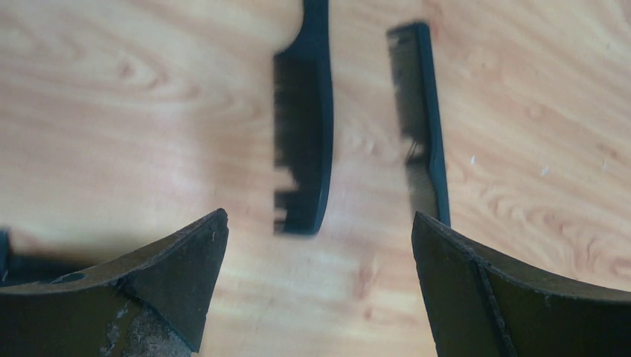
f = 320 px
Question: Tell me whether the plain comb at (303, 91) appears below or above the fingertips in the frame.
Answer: Above.

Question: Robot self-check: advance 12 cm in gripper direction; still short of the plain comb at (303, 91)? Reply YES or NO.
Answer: NO.

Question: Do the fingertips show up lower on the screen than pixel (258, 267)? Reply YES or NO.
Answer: NO.

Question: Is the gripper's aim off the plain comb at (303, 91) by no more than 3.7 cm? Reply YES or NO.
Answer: YES.

